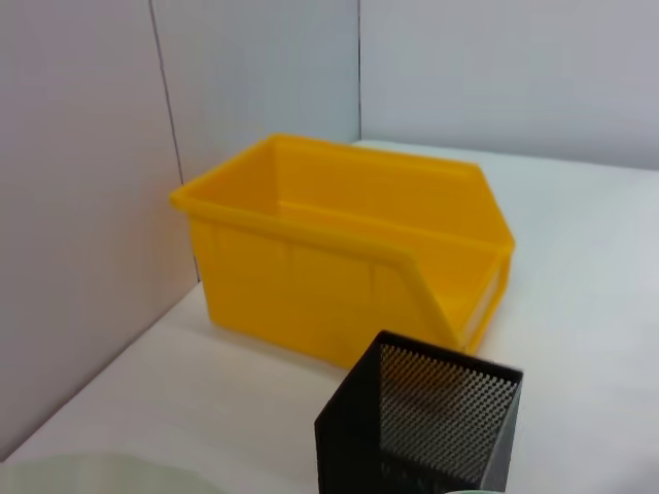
Judging from the image, the trash can near [340, 270] is about 24.4 centimetres long.
The Euclidean distance from the trash can near [340, 270] to the pen holder near [425, 423] measures 11.7 centimetres.
The trash can near [340, 270] is at a depth of 40.9 centimetres.
The width across the trash can near [340, 270] works out to 17.4 centimetres.
